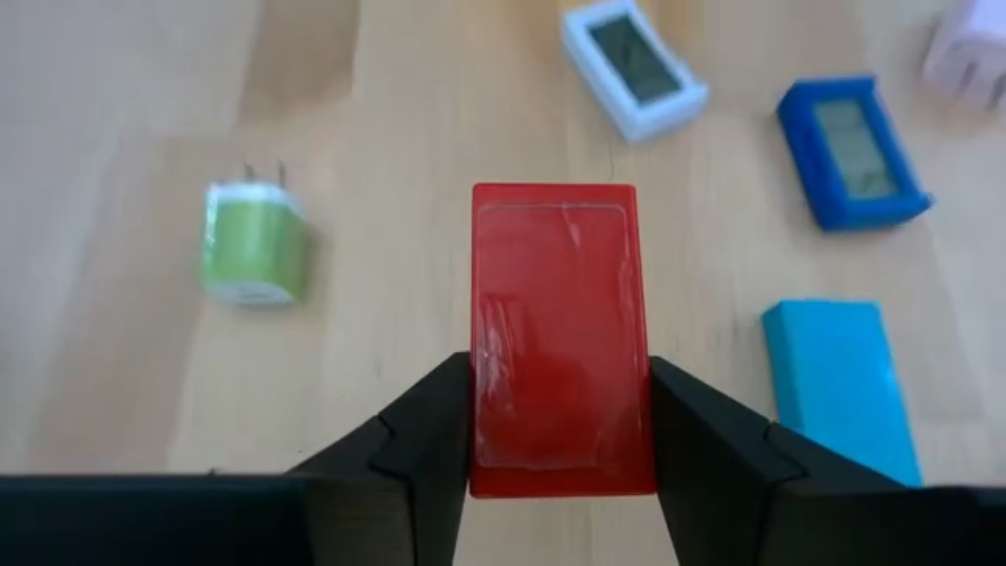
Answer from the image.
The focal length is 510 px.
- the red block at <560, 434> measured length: 5.9 cm.
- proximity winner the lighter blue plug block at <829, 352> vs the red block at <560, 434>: The red block.
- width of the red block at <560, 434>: 3.3 cm.
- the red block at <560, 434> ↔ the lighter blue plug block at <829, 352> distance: 12.3 cm.
